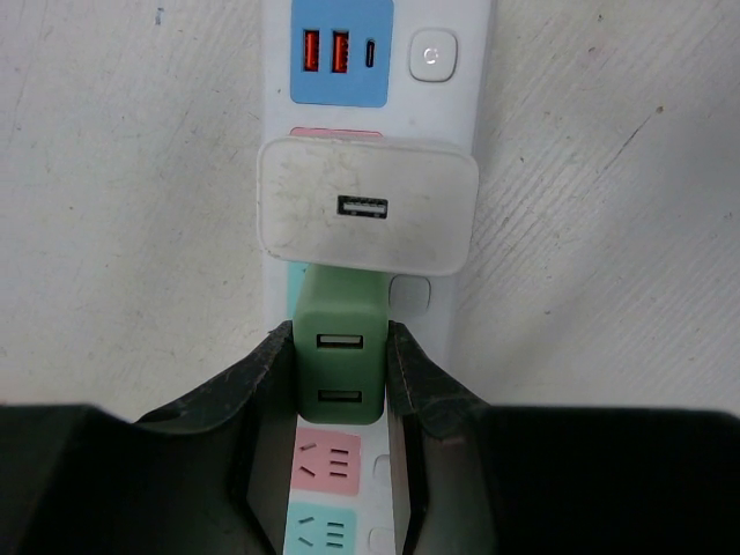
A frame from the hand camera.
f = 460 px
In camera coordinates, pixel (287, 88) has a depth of 6 inches.
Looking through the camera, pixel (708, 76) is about 7 inches away.
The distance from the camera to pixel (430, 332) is 7 inches.
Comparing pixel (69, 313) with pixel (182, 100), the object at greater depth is pixel (69, 313).
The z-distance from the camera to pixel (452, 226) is 4 inches.
